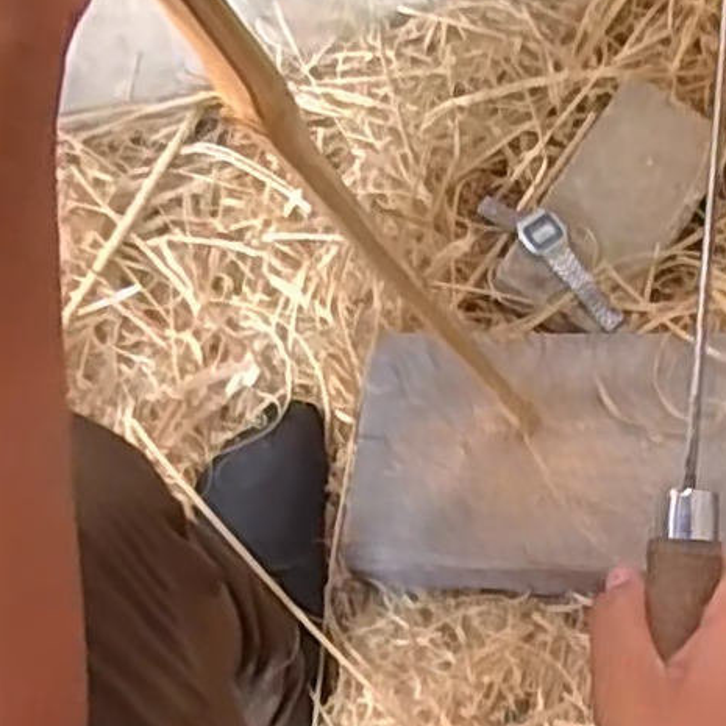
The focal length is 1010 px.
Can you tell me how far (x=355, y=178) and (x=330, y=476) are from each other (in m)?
0.240

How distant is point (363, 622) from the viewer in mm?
728

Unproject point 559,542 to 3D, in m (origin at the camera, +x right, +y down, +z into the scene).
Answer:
(0.129, 0.117, 0.637)

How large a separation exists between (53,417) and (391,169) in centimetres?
59.1

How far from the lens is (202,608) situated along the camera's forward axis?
0.373 meters

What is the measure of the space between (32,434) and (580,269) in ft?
1.839

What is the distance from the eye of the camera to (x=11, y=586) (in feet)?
0.789

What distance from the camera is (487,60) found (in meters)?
0.828

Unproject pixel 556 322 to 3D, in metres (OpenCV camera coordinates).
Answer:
(0.149, -0.030, 0.756)

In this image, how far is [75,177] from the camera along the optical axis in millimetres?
890

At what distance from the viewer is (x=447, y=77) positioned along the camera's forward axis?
0.831 metres

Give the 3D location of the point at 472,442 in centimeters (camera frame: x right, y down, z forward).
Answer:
(7.7, 5.5, 68.3)

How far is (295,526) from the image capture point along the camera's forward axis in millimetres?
739

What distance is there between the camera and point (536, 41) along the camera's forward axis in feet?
2.689

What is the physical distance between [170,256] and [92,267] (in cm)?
6.1

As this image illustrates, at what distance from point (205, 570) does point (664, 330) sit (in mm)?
423

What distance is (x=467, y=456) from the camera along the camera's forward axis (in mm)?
680

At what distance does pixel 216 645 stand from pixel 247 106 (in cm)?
19.1
